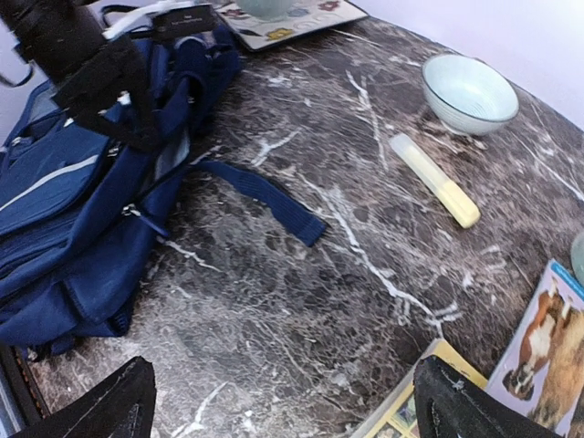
<question>Would a small move of the gripper to the camera's left take it farther from the yellow book?</question>
<answer>yes</answer>
<question>Of left or right, which half of the picture lacks the yellow book?</question>
<answer>left</answer>
